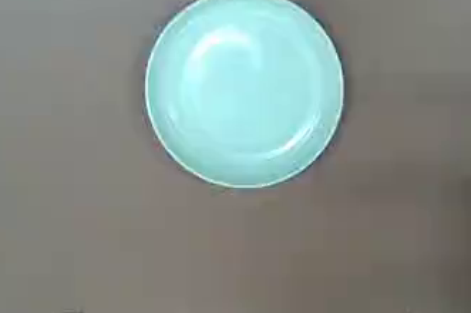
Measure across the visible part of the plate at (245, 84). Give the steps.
Real span ≈ 19.8 cm
Opposite edges: (145, 88), (342, 88)
Span in the image = 342 - 145 = 197 px
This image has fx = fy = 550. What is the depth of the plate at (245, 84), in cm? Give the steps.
Depth = focal length · real span / span in the image = 550 · 19.8 / 197 = 55.3 cm
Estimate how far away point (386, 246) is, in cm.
61.4
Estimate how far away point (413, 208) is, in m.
0.61
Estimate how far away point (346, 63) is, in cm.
57.5
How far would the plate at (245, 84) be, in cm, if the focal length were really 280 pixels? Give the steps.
Depth = focal length · real span / span in the image = 280 · 19.8 / 197 = 28.1 cm
